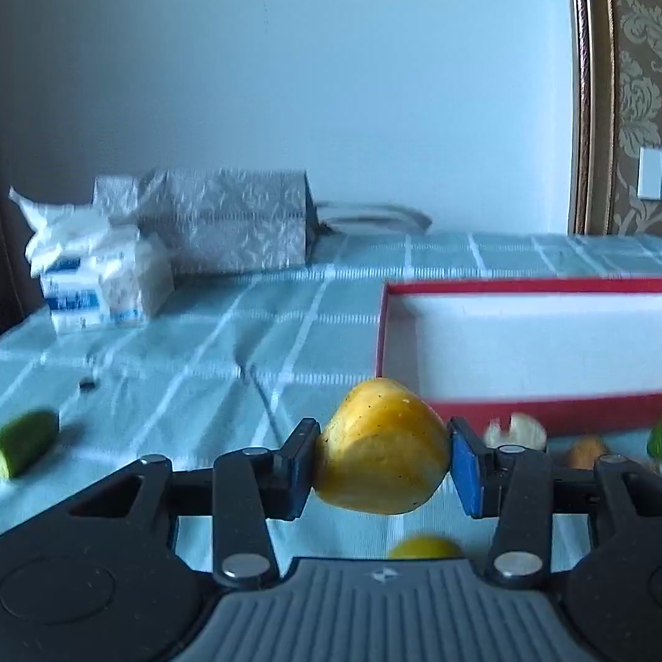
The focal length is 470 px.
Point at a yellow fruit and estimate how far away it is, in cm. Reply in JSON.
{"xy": [382, 454], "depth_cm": 12.4}
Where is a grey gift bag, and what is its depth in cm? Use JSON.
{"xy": [220, 222], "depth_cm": 53.6}
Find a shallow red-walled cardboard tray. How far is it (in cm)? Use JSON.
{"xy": [586, 356], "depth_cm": 35.7}
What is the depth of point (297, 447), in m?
0.117
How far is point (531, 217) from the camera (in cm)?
81.5
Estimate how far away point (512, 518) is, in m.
0.072
